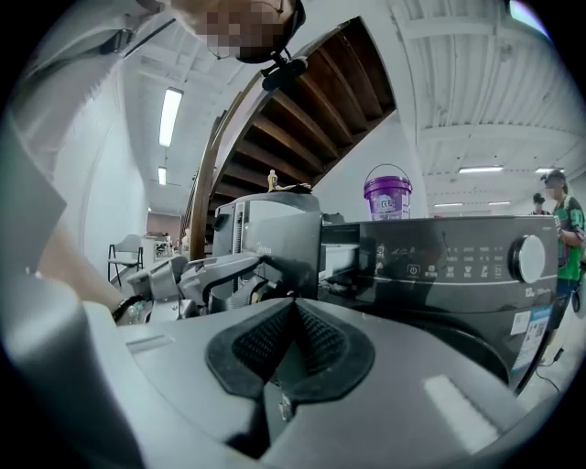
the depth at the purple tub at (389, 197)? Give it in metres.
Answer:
From the viewpoint of this photo, the purple tub at (389, 197) is 0.37m away.
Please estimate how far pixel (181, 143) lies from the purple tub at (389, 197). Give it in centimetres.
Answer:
The actual distance between pixel (181, 143) and the purple tub at (389, 197) is close to 340cm.
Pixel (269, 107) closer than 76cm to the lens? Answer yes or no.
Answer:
no
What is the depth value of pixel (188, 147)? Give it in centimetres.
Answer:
Seen from the camera, pixel (188, 147) lies at a depth of 215cm.
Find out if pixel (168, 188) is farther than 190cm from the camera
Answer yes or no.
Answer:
yes
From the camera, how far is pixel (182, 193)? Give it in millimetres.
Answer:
Relative to the camera, pixel (182, 193) sits at a depth of 4370mm.
